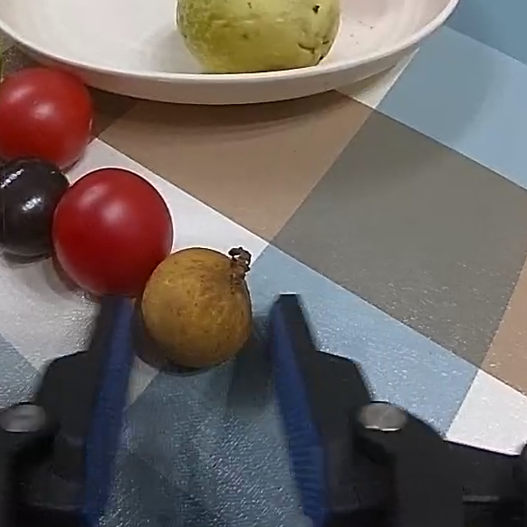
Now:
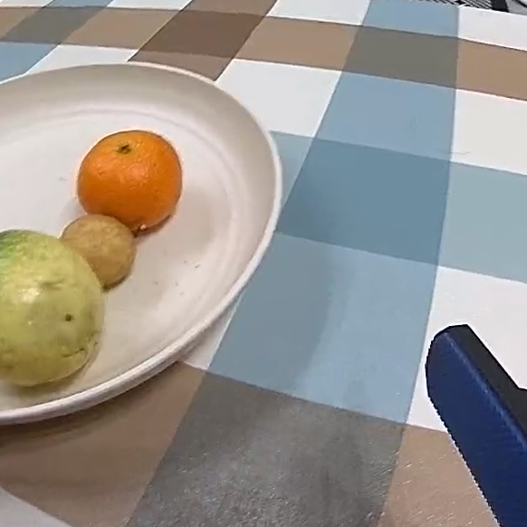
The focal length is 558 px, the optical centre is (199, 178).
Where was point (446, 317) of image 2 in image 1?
out of view
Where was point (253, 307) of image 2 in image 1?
[420, 72]
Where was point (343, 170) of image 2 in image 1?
out of view
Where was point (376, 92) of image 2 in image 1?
out of view
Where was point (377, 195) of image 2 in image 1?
out of view
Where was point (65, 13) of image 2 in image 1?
out of view
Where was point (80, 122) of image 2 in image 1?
out of view
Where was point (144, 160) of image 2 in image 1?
out of view
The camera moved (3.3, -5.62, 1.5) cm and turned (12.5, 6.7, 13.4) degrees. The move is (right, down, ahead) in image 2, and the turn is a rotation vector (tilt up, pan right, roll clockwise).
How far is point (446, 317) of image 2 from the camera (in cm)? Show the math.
Match in image 1: out of view, so can't triangulate
Depth by eye ~ 17.3 cm
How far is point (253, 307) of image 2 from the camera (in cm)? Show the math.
Match in image 1: (420, 72)
Lens distortion: too large to triangulate
Depth by eye ~ 18.9 cm
